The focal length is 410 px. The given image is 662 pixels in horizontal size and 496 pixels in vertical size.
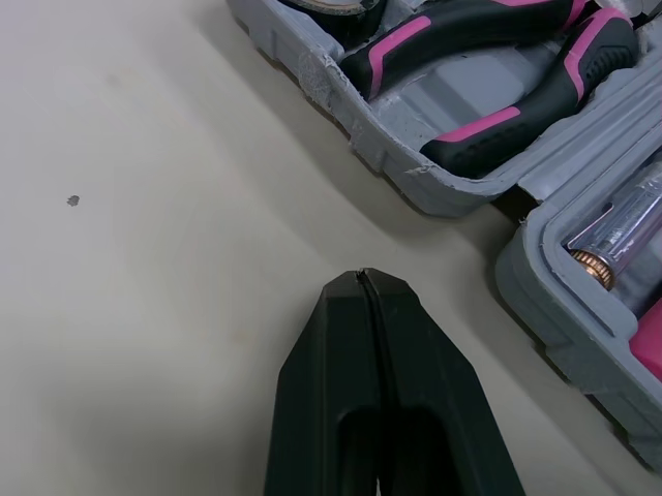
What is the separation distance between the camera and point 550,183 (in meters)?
0.10

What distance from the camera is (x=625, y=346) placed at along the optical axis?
0.08 metres

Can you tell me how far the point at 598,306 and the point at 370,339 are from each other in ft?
0.18

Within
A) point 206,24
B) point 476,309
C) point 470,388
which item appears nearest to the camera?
point 470,388

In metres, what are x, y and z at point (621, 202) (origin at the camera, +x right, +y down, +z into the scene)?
(0.072, -0.011, 0.099)

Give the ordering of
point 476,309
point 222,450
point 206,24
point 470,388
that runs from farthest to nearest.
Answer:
point 206,24 → point 476,309 → point 222,450 → point 470,388

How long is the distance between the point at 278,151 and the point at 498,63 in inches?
2.89

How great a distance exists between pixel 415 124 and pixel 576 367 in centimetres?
7.4

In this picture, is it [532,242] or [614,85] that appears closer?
[532,242]

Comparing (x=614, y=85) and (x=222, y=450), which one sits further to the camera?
(x=614, y=85)

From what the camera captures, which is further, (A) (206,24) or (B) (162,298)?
(A) (206,24)

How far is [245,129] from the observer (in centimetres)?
11.3

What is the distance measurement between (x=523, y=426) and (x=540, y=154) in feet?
0.21

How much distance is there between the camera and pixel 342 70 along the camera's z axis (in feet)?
0.37

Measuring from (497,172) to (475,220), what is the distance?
0.02m

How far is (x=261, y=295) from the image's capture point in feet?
0.32

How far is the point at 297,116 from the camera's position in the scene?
11.7 centimetres

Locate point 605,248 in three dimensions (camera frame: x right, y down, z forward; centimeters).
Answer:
(6.3, 0.0, 9.2)

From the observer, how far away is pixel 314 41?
0.11 meters

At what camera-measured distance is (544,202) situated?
0.10m

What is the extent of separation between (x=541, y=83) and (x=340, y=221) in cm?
7.5

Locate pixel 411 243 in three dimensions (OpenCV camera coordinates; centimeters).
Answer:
(2.1, -0.1, 10.7)

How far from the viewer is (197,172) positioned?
107mm
